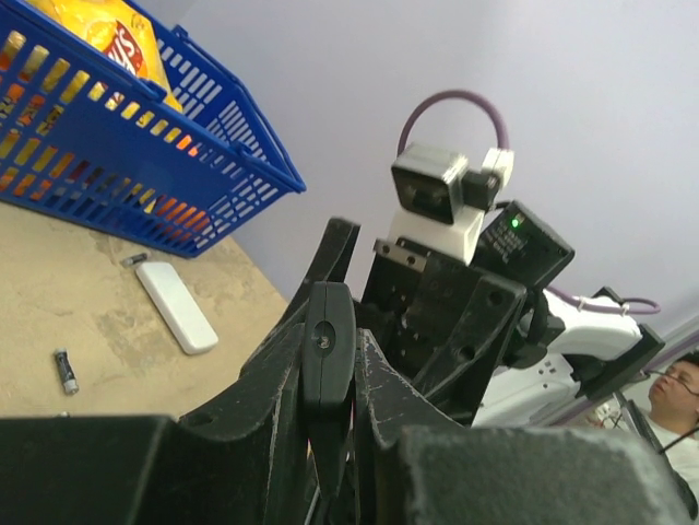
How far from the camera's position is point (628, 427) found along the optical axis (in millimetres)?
684

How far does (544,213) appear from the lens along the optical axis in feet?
2.435

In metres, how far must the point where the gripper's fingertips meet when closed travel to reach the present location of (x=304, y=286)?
0.130

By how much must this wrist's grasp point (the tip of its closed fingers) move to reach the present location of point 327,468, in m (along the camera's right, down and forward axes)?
(0.000, 0.031, -0.033)

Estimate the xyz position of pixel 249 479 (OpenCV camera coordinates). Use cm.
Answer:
(-1.4, 2.8, 5.5)

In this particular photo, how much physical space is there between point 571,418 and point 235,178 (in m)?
0.666

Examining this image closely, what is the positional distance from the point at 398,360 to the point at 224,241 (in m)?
0.568

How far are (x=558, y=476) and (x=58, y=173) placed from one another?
0.533m

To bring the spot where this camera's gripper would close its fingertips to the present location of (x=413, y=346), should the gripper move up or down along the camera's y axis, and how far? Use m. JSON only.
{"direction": "down", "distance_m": 0.028}

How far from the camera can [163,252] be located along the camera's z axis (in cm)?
60.5

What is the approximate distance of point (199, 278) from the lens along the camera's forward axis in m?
0.634

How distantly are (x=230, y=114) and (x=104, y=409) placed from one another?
0.506 m

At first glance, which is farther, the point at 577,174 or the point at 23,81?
the point at 577,174

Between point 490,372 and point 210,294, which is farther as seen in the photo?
point 210,294

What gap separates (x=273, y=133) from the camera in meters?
0.679

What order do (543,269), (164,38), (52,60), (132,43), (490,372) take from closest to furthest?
(490,372)
(543,269)
(52,60)
(132,43)
(164,38)

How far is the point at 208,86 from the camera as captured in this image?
70.0 cm

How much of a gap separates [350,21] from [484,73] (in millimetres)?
247

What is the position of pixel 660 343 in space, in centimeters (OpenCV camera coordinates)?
(35.0, 9.0, 48.5)

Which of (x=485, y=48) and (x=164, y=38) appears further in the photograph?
(x=485, y=48)

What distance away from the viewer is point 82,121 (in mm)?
400

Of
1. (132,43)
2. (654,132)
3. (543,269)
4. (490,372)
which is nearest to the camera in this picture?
(490,372)

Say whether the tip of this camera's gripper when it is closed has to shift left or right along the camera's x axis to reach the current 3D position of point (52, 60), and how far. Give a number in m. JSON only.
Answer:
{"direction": "left", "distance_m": 0.240}

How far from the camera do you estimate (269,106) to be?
78.1cm

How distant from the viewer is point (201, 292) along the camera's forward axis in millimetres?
617

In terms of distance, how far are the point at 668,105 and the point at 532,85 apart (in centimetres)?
21.5

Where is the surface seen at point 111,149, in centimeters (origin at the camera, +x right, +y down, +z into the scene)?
(-25.4, -12.1, 43.7)
